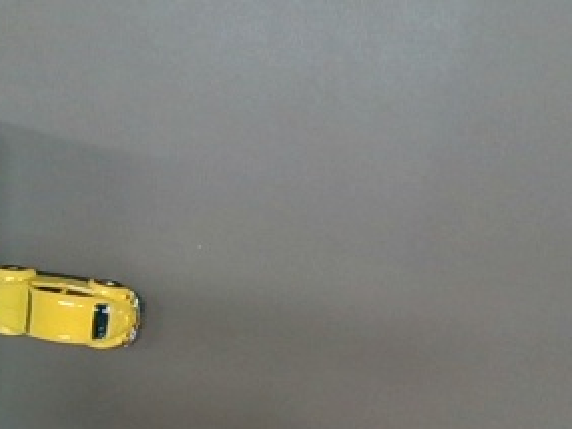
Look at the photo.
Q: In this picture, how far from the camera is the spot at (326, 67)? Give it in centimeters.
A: 53.6 centimeters
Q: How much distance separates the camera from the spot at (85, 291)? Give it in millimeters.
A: 522 millimeters
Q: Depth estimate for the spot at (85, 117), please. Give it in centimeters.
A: 53.5 centimeters
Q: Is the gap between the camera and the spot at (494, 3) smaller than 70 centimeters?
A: yes
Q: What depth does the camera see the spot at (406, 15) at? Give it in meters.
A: 0.533 meters
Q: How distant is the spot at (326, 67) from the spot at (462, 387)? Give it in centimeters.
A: 24.6 centimeters
